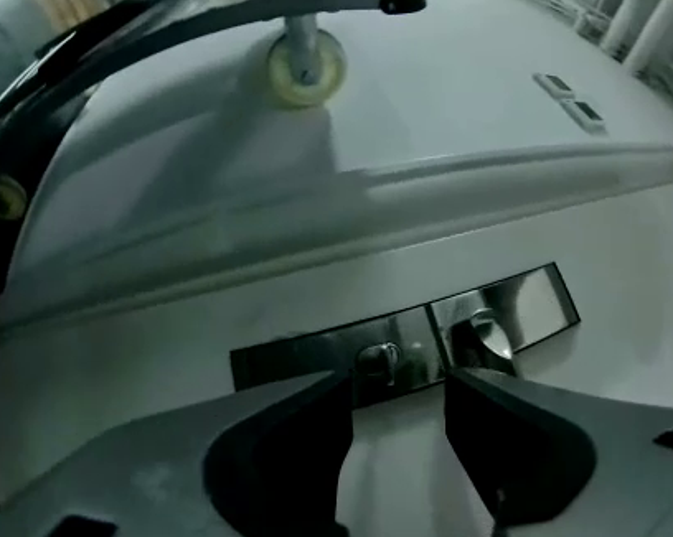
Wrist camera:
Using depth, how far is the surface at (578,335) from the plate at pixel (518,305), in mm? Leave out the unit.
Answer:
84
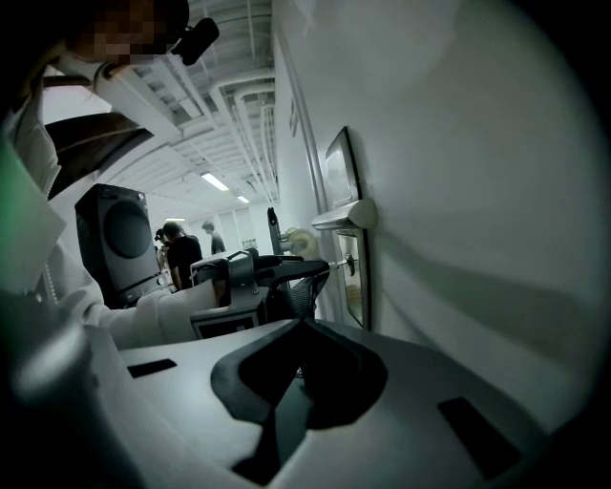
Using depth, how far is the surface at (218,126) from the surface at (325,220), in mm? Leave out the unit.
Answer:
1950
